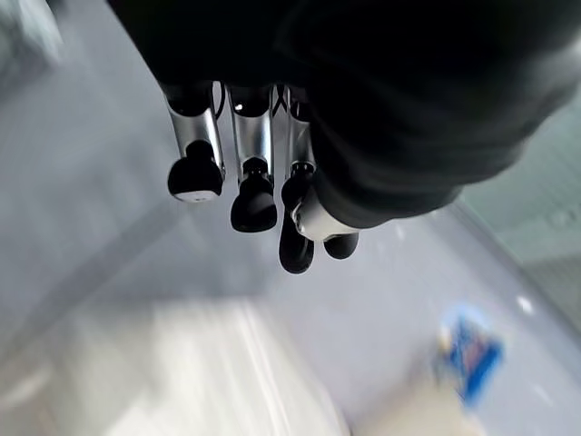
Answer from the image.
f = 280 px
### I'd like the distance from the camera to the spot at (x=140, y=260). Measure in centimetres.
46.8 centimetres

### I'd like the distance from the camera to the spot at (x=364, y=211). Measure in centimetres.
8.0 centimetres

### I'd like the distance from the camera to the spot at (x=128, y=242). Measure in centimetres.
47.7 centimetres

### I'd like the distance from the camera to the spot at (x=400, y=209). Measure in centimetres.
7.5 centimetres

